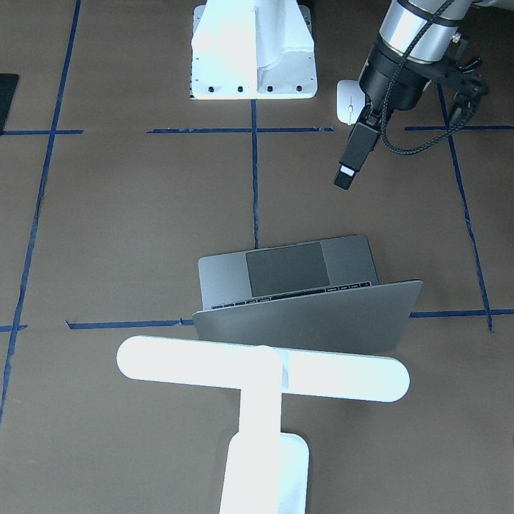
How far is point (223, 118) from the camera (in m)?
1.010
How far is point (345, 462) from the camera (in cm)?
75.1
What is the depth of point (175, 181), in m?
0.941
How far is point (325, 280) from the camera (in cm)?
85.8
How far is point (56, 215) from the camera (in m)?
0.896
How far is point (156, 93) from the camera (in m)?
1.022
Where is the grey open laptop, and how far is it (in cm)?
(328, 298), 64.2 cm
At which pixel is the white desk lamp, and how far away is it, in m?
(266, 472), 0.416 m
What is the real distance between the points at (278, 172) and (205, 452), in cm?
52.0
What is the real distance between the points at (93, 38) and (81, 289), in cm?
58.4
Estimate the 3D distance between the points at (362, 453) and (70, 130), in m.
0.807
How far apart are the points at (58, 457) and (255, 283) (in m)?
0.398
